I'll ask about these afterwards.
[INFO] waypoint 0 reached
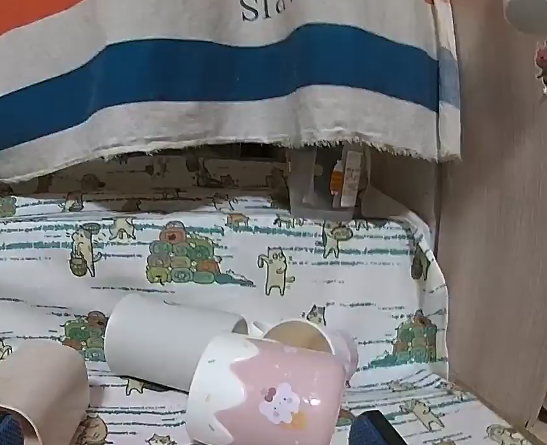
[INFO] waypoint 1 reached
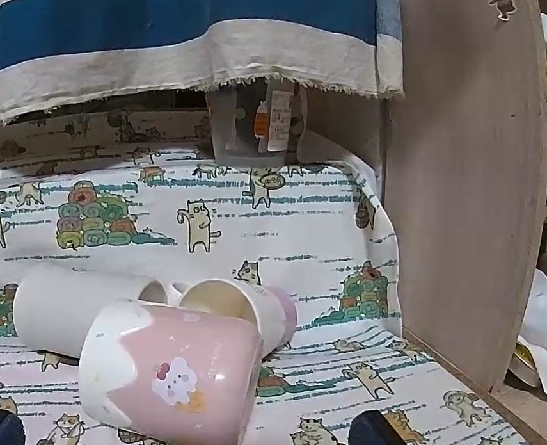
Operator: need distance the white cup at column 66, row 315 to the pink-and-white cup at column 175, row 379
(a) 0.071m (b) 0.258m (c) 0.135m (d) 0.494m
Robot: (c)
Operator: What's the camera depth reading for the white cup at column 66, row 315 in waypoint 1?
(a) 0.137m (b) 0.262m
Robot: (b)
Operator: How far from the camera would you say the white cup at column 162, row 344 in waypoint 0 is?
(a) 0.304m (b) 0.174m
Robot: (a)
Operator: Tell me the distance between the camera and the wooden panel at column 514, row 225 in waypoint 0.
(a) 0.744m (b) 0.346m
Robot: (b)
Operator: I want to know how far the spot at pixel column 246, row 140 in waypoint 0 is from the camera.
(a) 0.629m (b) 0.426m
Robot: (b)
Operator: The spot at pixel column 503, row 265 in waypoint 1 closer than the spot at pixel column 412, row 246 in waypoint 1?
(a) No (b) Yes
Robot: (b)
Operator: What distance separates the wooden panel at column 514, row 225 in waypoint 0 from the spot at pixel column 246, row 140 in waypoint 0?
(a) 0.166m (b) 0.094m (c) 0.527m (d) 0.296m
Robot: (d)
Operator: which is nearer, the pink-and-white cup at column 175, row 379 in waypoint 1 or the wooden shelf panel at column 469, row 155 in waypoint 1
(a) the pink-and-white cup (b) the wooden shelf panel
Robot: (a)
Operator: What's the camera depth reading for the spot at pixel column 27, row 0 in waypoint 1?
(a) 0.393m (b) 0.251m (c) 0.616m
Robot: (b)
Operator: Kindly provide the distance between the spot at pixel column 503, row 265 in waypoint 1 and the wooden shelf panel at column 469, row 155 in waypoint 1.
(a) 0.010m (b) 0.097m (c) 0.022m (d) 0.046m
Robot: (b)
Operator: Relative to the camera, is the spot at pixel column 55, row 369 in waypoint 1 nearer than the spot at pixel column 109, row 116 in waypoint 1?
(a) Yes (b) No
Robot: (a)
